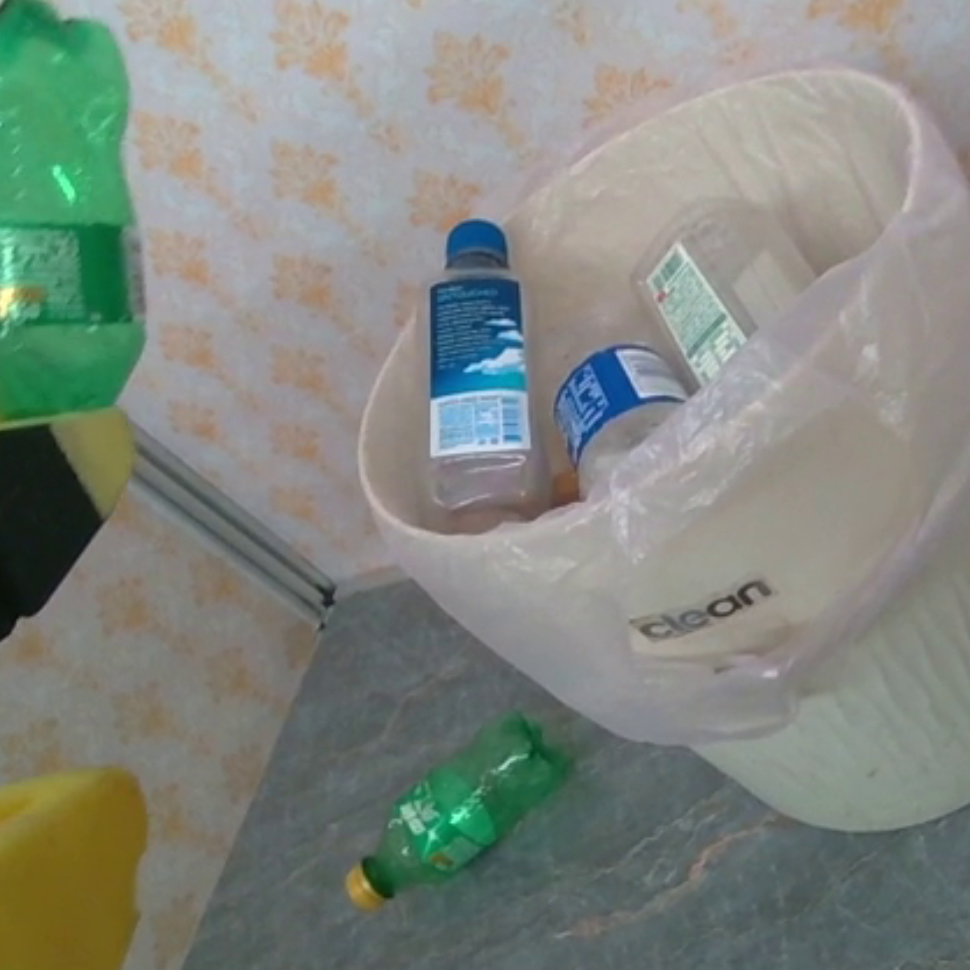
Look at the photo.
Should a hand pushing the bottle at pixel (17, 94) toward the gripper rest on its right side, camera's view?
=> No
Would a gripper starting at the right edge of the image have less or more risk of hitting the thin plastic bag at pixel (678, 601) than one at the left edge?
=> More
